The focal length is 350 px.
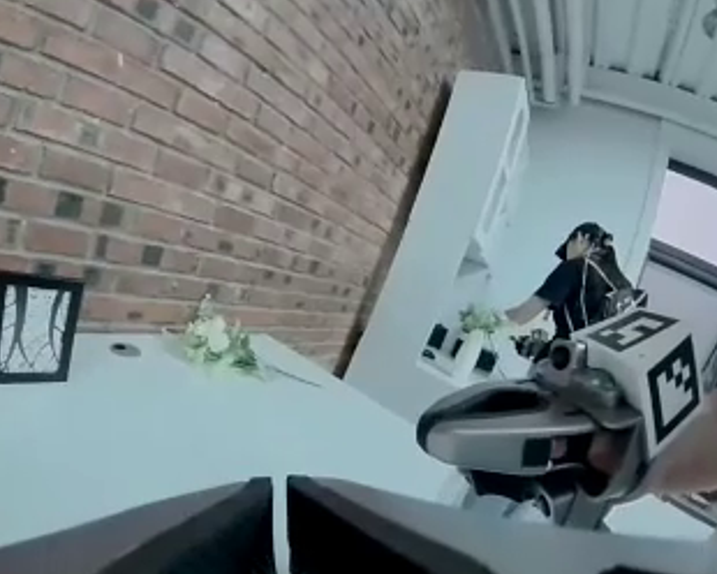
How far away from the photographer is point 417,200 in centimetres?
137.5

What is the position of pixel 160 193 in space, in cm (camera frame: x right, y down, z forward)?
(-35.9, -18.0, 56.7)

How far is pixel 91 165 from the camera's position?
1.435 ft

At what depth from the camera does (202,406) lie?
494 millimetres

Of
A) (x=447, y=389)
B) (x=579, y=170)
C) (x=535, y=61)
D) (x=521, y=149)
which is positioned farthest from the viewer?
(x=579, y=170)

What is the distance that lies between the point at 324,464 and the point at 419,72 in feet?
4.306

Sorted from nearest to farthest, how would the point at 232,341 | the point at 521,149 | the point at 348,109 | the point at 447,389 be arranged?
1. the point at 232,341
2. the point at 348,109
3. the point at 447,389
4. the point at 521,149

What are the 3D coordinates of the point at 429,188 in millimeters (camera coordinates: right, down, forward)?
(279, -378, 1357)

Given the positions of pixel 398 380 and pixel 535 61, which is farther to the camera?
pixel 535 61

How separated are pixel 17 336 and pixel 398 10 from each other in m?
1.298

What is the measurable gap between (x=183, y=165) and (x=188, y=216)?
104 millimetres

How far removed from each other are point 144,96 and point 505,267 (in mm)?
2388

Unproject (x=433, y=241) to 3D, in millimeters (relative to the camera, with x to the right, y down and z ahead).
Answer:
(283, -168, 1331)

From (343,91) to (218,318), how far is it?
0.704 m

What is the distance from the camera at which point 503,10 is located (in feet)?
5.742

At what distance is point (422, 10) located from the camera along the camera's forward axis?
109.4cm

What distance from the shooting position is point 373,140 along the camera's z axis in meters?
1.108

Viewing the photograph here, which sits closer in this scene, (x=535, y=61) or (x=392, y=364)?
(x=392, y=364)

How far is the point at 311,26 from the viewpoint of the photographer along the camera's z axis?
2.367 feet

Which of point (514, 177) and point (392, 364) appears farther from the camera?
point (514, 177)

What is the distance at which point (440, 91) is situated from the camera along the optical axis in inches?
55.45

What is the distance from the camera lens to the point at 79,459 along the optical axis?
0.270 meters

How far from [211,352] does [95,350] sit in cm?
21.1
